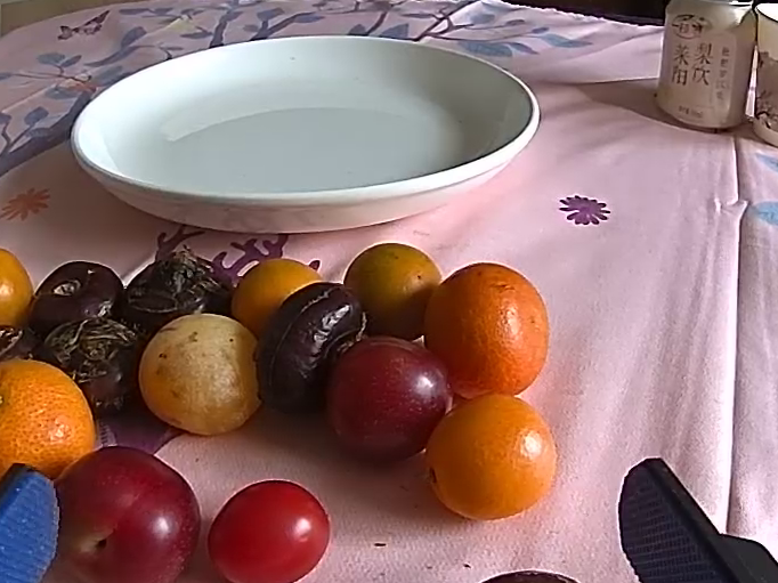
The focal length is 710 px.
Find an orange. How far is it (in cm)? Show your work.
Location: (492, 453)
Endpoints: (429, 469), (553, 444)
Span in the image = sqrt((553 - 429)**2 + (469 - 444)**2) = 126 px
Physical span ~ 3.5 cm
Depth = focal length * physical span / span in the image = 710 * 3.5 / 126 = 19.7 cm
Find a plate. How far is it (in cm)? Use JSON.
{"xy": [321, 129], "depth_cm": 42.0}
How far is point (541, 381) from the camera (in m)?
0.24
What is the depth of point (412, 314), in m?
0.24
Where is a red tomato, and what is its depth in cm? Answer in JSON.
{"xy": [269, 536], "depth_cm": 16.9}
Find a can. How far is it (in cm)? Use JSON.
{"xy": [707, 57], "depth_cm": 39.1}
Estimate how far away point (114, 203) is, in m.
0.36
